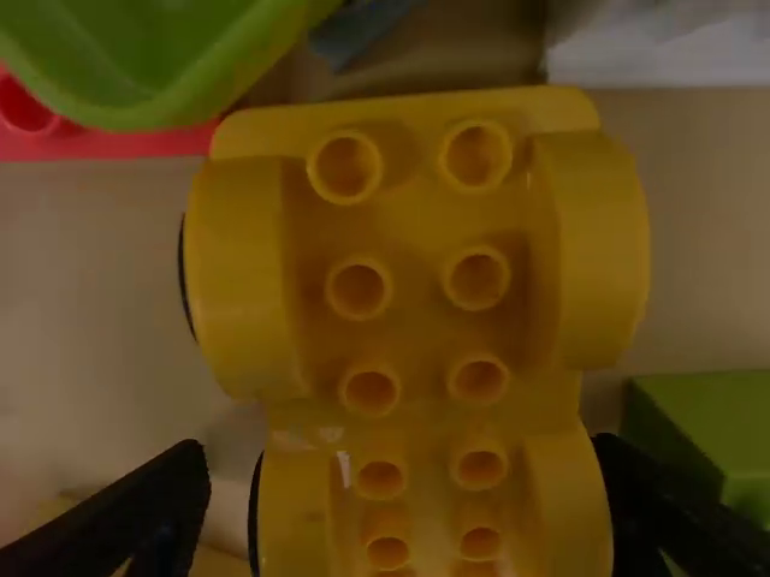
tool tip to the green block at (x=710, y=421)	0.057m.
